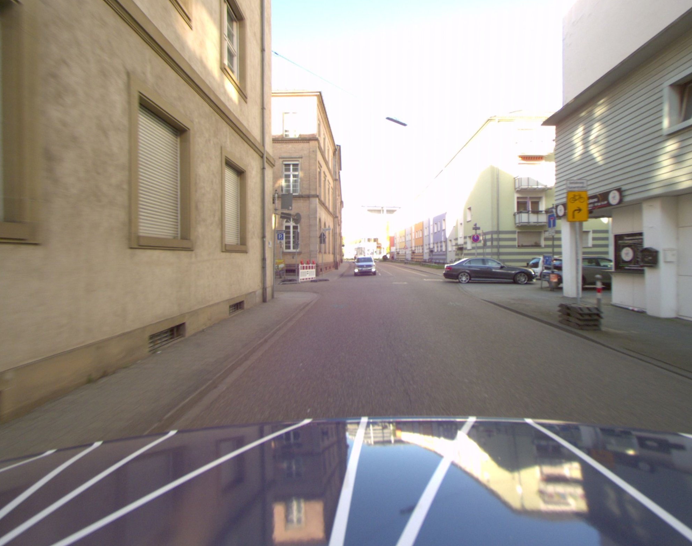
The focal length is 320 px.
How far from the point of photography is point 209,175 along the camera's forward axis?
6854 millimetres

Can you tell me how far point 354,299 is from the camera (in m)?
12.2

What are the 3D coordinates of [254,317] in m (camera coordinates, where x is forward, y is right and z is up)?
(8.58, -2.37, -1.14)

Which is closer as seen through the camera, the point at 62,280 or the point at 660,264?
the point at 62,280

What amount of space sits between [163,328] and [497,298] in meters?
10.7

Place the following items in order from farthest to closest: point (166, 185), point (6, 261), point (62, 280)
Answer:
point (166, 185)
point (62, 280)
point (6, 261)

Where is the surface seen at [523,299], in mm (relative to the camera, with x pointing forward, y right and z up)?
(11511, 6626, -955)

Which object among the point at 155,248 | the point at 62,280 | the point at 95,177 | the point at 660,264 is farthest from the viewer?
the point at 660,264

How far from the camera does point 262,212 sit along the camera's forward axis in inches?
402

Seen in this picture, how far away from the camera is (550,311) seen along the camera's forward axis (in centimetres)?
853

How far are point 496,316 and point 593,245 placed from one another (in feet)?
73.2

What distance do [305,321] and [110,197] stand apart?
16.8 feet

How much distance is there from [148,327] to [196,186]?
2.80m

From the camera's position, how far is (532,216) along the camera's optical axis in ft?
75.9

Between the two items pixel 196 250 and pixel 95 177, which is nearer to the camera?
pixel 95 177

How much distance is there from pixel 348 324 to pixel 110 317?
15.5 feet

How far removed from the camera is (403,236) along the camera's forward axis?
7311 centimetres

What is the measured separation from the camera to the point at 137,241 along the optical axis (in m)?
5.00

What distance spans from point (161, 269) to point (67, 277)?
165 cm

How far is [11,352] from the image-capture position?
10.4 feet

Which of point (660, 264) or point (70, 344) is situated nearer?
point (70, 344)

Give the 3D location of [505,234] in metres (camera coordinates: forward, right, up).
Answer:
(24.32, 12.64, 3.06)

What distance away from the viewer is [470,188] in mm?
30026
